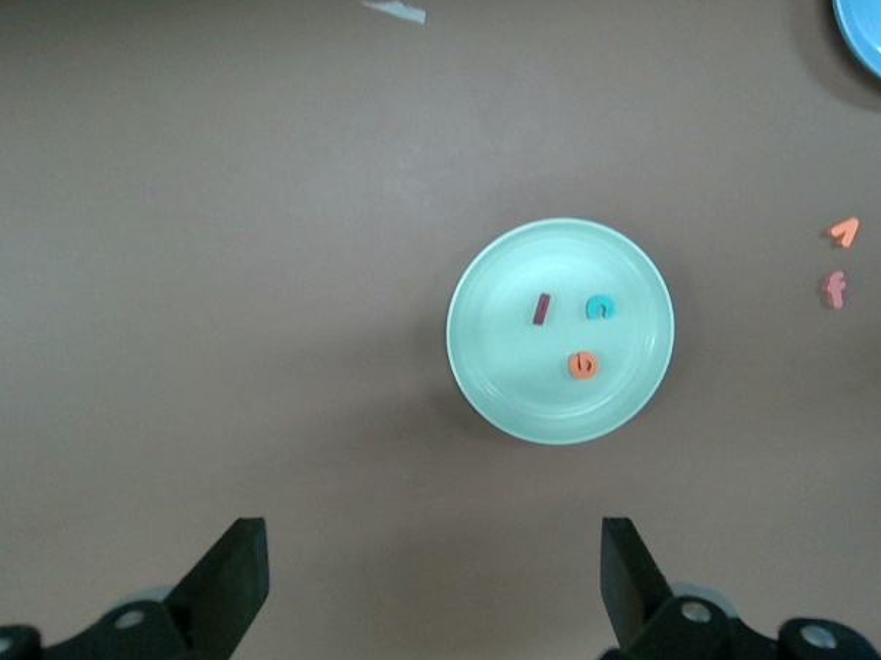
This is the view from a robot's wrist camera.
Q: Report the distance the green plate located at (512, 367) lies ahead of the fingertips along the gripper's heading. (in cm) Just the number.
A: 34.1
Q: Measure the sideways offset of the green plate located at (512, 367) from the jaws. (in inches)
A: right 1.8
